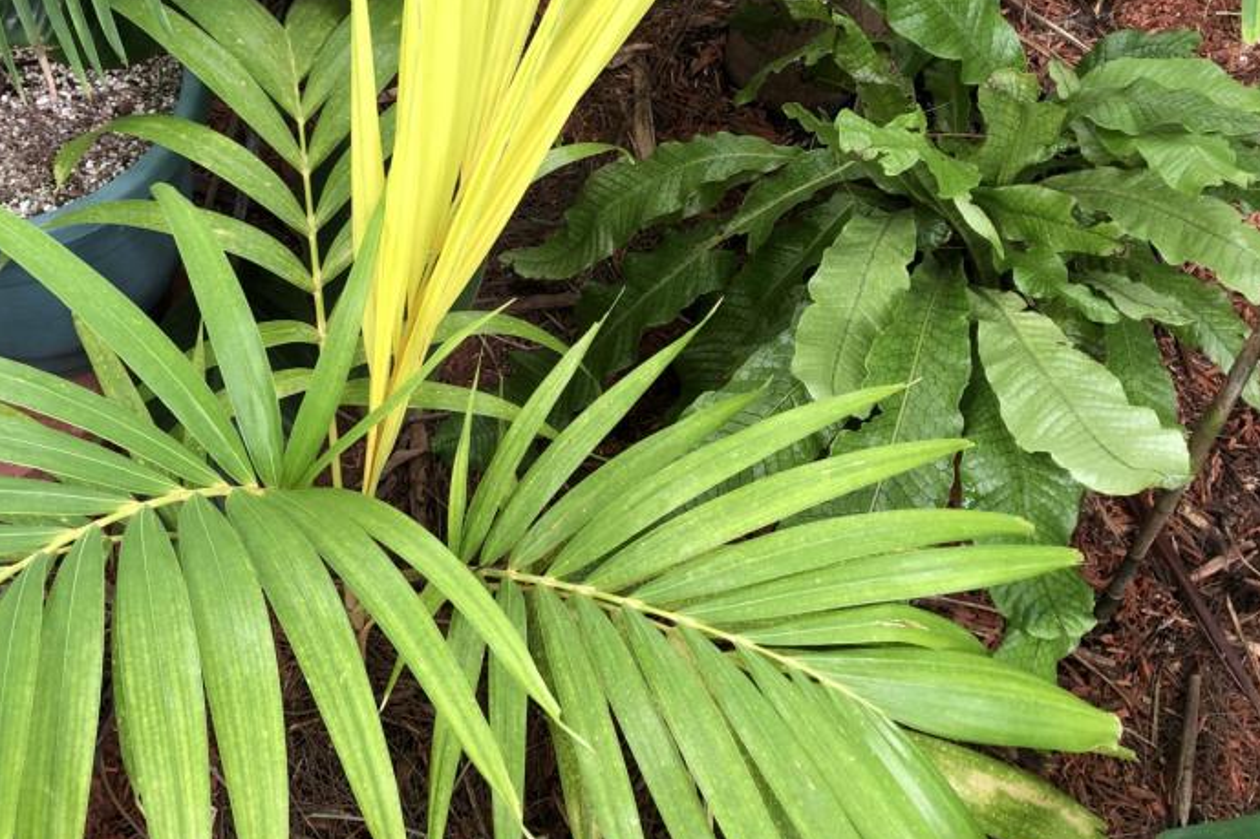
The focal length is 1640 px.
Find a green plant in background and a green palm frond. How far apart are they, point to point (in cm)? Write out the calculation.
Green plant in background: at (955, 233), depth ≈ 126.4 cm
Green palm frond: at (761, 682), depth ≈ 83.5 cm
Offset in the image plane ≈ 35.2 cm
Depth offset = 126.4 − 83.5 = 42.9 cm
Straight-line distance = √(offset in the image plane² + depth offset²) = √(35.2² + 42.9²) = 55.5 cm
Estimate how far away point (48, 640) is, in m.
0.756
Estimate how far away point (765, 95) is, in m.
1.565
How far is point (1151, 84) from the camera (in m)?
1.226
